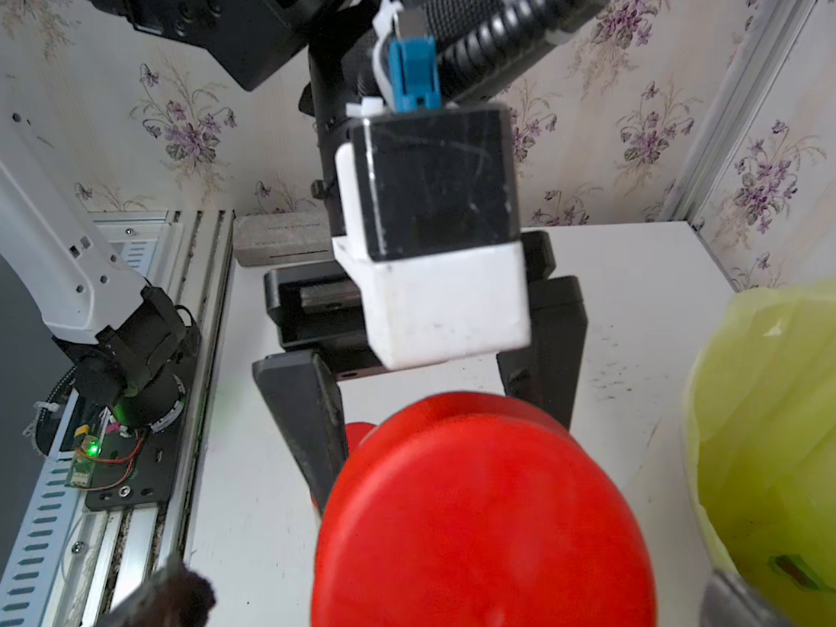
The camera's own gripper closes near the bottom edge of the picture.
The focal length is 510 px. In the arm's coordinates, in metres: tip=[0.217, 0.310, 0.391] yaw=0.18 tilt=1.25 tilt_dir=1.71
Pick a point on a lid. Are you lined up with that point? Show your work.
Lid: at (482, 580)
Where the gripper would land if it went straight down: (442, 598)
Error right in the image ≈ 0.007 m
Error up in the image ≈ 0.002 m
Image right, in the arm's axes = (cos(yaw), sin(yaw)) = (cos(0.18), sin(0.18)) = (0.984, 0.179)
Image up, in the arm's axes = (-sin(yaw), cos(yaw)) = (-0.179, 0.984)
Move = error right · image right + error up · image up = 0.007 · (0.984, 0.179) + 0.002 · (-0.179, 0.984) = (0.007, 0.003) m
New position = tip + move = (0.217, 0.310) + (0.007, 0.003) = (0.224, 0.313) m
Distance to move = √(0.007² + 0.003²) = 0.008 m
Lined up (within 0.02 m)? 0.008 < 0.02, so yes
